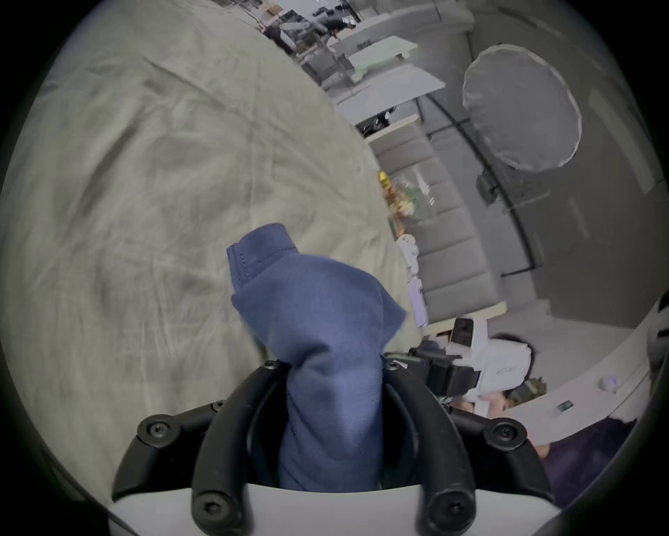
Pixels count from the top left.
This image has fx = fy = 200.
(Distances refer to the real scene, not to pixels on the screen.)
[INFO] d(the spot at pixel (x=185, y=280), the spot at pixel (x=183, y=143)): 103 mm
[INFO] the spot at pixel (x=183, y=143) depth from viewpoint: 99 mm
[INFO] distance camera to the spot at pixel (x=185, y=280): 89 mm
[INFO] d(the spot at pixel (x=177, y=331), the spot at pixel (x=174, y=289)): 22 mm
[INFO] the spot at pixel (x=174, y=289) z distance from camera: 81 mm
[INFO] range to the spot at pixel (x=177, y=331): 76 mm
